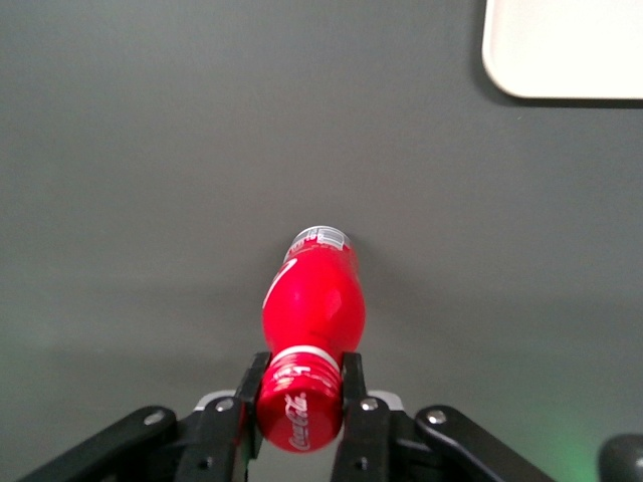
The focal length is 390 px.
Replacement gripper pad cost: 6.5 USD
Please compute the straight-line distance between the tray at [563, 45] and the bottle at [310, 301]. Measure in centimeters. Answer in a sentence. -> Measured in 3D, the distance from the tray at [563, 45] to the bottle at [310, 301] is 26.5cm.
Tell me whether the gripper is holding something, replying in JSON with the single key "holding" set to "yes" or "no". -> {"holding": "yes"}
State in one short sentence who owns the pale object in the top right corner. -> I can't tell from the photo who owns it.
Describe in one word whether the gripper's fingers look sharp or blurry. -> Sharp
Looking at this photo, what's the depth of the spot at pixel [612, 294] (centimeters)? Answer in a sentence. -> Looking through the camera, the spot at pixel [612, 294] is about 31.6cm away.
Depth to the tray at [563, 45], please. Measure in centimeters. Answer in a sentence. -> In camera coordinates, the tray at [563, 45] has a depth of 27.5cm.
Need depth of the bottle at [310, 301] from the camera. Measure in centimeters. Answer in a sentence. -> In this image, the depth of the bottle at [310, 301] is roughly 16.9cm.
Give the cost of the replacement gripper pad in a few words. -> 6.5 USD
